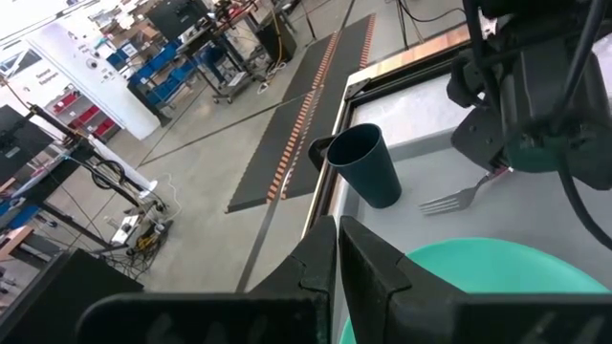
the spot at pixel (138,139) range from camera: 572 centimeters
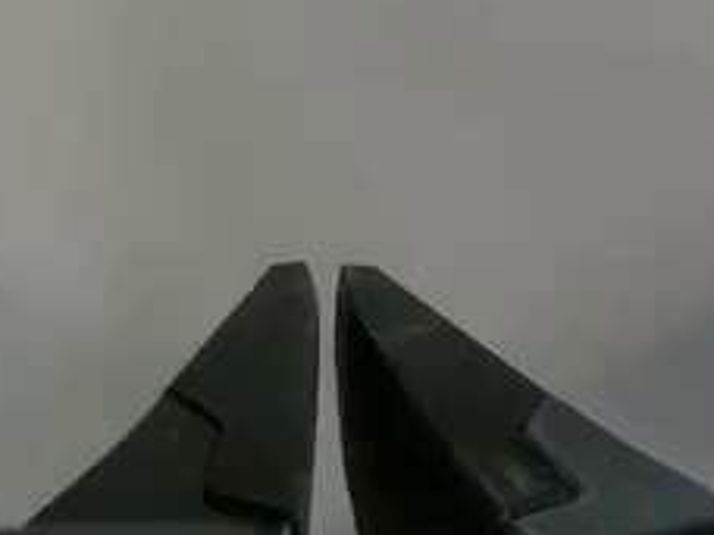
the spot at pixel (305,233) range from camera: 12 centimeters
